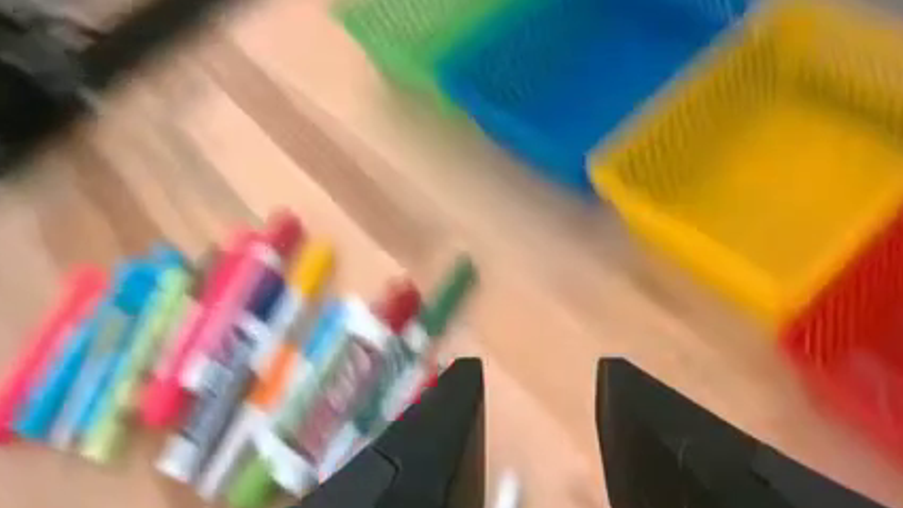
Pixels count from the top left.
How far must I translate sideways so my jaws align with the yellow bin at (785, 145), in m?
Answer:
right: 0.155 m
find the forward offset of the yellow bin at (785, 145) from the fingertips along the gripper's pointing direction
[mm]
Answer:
271 mm
